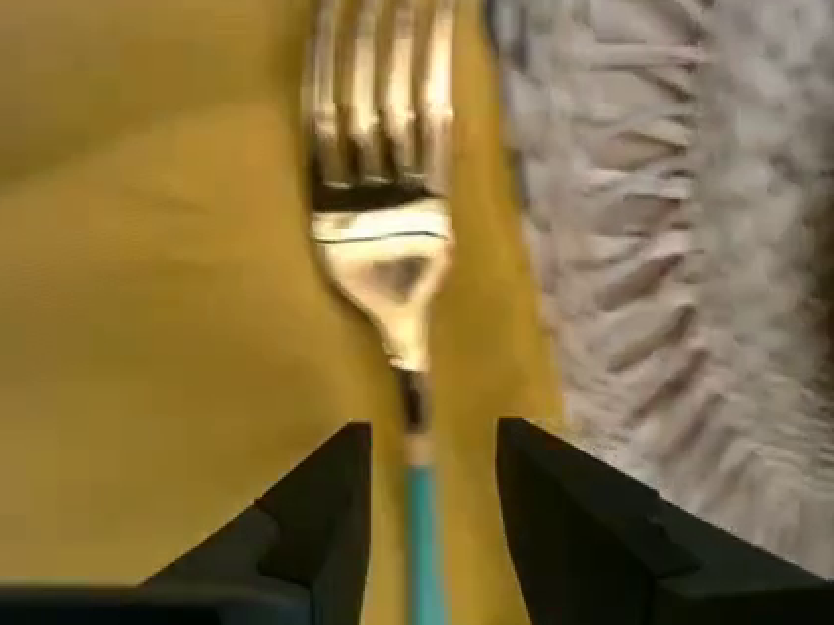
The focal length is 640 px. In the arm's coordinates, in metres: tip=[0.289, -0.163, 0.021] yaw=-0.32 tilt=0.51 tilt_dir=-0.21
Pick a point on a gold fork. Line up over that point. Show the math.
Gold fork: at (377, 196)
Going straight down, the gripper lands at: (383, 411)
Error right in the image ~ -0.002 m
Error up in the image ~ 0.041 m
Image right, in the arm's axes = (cos(yaw), sin(yaw)) = (cos(-0.32), sin(-0.32)) = (0.949, -0.315)
Image up, in the arm's axes = (-sin(yaw), cos(yaw)) = (0.315, 0.949)
Move = error right * image right + error up * image up = -0.002 * (0.949, -0.315) + 0.041 * (0.315, 0.949) = (0.011, 0.040) m
Goal = tip + move = (0.289, -0.163) + (0.011, 0.040) = (0.300, -0.123) m
Length of the move = sqrt(0.011**2 + 0.040**2) = 0.041 m
Lined up to begin with (within 0.02 m)? 0.041 >= 0.02, so no
